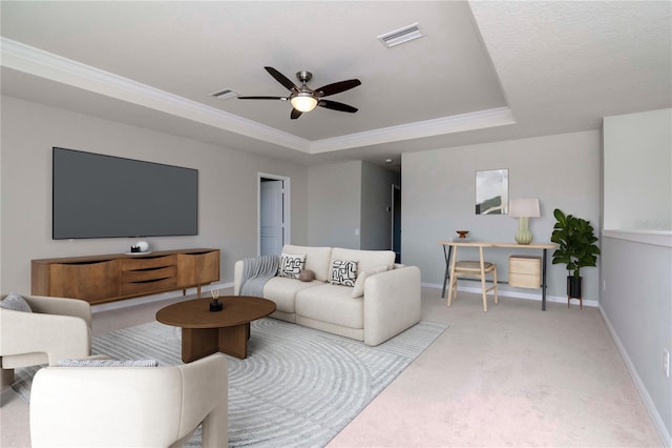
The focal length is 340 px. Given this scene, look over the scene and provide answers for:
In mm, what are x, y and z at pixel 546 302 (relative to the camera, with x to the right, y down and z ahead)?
(3054, 1135, 4988)

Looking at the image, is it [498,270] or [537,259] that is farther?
[498,270]

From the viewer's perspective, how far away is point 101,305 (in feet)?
14.3

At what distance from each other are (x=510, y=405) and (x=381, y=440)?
3.02 feet

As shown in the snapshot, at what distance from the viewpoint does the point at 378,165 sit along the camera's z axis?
307 inches

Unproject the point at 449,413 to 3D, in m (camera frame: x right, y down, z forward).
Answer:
(0.68, 1.13, 2.05)

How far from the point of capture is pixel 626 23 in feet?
7.32

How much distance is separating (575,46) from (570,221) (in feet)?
9.36

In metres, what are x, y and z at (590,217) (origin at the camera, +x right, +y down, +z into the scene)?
(3.60, -0.10, 4.86)

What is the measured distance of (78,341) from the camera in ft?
7.02

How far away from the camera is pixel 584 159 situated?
192 inches

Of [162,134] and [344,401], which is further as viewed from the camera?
[162,134]

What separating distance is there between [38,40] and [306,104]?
2318 millimetres

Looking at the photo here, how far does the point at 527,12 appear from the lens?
2129mm

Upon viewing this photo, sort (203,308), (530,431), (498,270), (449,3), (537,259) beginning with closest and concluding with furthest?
(530,431) < (449,3) < (203,308) < (537,259) < (498,270)

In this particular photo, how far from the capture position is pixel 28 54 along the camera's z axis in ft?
10.1

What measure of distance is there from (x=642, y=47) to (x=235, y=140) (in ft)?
15.8

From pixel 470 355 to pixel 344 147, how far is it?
4.11 metres

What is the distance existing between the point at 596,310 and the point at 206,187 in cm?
593

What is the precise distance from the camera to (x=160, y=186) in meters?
4.97

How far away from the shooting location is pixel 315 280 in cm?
427

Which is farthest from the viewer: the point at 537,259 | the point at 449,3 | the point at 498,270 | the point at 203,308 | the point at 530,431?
the point at 498,270
